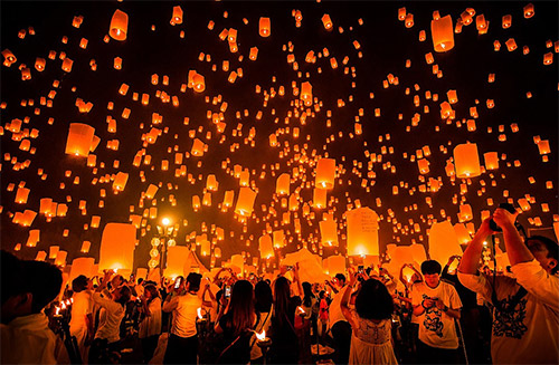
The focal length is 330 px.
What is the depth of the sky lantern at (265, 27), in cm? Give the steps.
Endpoints: (264, 17), (264, 37)
Physical size ≈ 40.0 cm
Size in the image = 37 − 17 = 20 px
Distance from the camera = focal length × physical size / size in the image = 330 × 40.0 / 20 = 660.0 cm
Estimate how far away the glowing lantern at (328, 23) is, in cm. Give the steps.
Endpoints: (323, 14), (330, 30)
Physical size ≈ 37.7 cm
Size in the image = √((330 − 323)² + (30 − 14)²) = 17 px
Distance from the camera = focal length × physical size / size in the image = 330 × 37.7 / 17 = 731.8 cm
